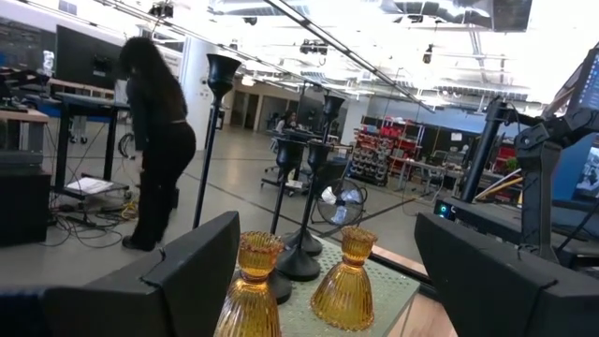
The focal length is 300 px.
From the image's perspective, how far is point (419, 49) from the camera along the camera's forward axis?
4.88m

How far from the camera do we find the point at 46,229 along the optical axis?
6.835 ft

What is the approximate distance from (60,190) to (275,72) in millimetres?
3984

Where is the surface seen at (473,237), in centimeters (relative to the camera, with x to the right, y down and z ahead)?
(4.6, 1.8, 8.2)

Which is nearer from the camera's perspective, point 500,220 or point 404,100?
point 500,220

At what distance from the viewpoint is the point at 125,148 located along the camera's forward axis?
297.4cm

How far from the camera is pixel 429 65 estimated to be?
4951mm

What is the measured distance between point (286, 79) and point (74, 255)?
448.2 centimetres

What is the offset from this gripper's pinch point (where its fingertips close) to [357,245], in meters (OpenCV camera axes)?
(0.045, 0.056, 0.197)

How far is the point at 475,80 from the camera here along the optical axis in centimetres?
491.3

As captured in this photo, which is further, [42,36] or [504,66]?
[504,66]

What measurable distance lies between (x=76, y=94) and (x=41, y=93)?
0.782 ft

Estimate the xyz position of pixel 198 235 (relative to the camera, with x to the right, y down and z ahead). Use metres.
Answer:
(-0.028, 0.018, 0.083)

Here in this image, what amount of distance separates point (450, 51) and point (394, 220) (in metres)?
2.75

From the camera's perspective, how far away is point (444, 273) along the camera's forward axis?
8.9 centimetres

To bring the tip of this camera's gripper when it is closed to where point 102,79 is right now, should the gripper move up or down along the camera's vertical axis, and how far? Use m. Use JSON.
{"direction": "up", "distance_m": 0.836}

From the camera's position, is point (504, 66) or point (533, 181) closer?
point (533, 181)

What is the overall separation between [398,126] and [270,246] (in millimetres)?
5302

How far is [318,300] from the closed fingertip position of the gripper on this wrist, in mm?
234

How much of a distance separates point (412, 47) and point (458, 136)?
5.411ft

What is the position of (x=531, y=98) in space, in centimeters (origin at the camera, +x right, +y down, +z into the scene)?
(361.4, -114.5, 473.1)

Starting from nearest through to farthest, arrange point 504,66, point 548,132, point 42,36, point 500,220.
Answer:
point 548,132 < point 500,220 < point 42,36 < point 504,66

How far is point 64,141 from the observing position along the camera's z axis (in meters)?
2.65

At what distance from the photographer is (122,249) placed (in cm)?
218.1

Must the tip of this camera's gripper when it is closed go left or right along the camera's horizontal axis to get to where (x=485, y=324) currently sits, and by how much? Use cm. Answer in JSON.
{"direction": "right", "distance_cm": 3.4}

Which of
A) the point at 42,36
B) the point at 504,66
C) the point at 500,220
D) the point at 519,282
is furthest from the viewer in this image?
the point at 504,66

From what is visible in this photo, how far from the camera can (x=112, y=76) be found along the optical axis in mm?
2741
